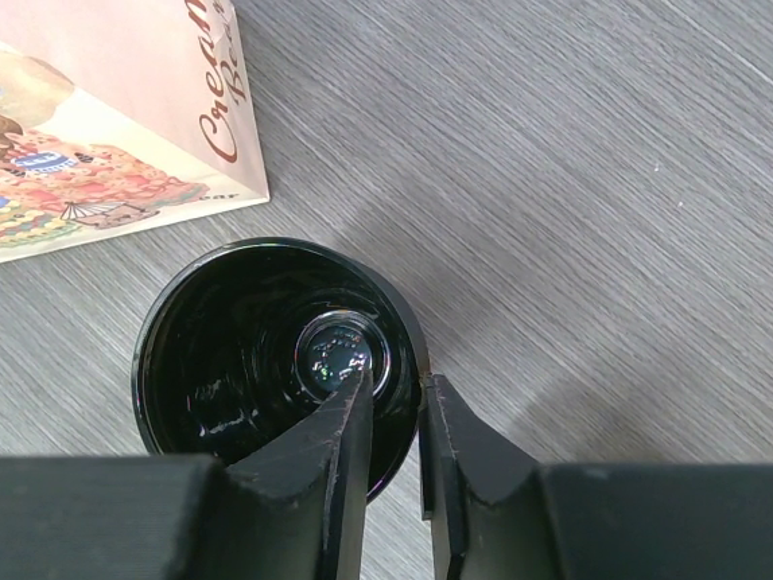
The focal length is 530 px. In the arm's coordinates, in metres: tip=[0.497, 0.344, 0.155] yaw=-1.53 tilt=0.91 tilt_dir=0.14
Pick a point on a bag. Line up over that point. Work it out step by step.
Bag: at (115, 128)
Going straight down, the gripper lands at: (428, 363)
Gap right in the image ≈ -0.099 m
Gap up in the image ≈ 0.083 m
Image right, in the arm's axes = (cos(yaw), sin(yaw)) = (cos(-1.53), sin(-1.53)) = (0.041, -0.999)
Image up, in the arm's axes = (-sin(yaw), cos(yaw)) = (0.999, 0.041)
Move = gap right · image right + gap up · image up = -0.099 · (0.041, -0.999) + 0.083 · (0.999, 0.041) = (0.079, 0.102) m
Goal = tip + move = (0.497, 0.344) + (0.079, 0.102) = (0.576, 0.446) m
Length of the move = √(0.079² + 0.102²) = 0.129 m
Lined up before the move (within 0.02 m)? 0.129 ≥ 0.02, so no
